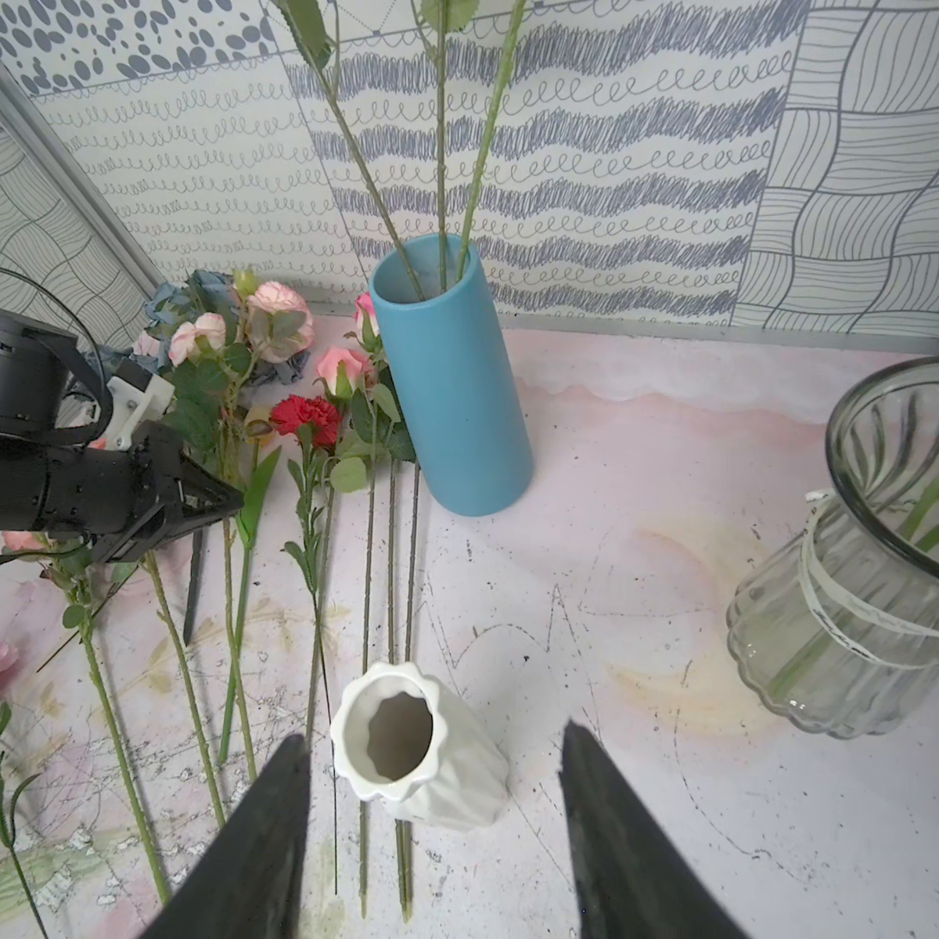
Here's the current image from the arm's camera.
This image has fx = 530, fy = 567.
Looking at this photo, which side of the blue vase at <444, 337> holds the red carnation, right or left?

left

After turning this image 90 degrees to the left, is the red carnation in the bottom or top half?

bottom

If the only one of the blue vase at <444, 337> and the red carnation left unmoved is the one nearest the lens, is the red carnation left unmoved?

no

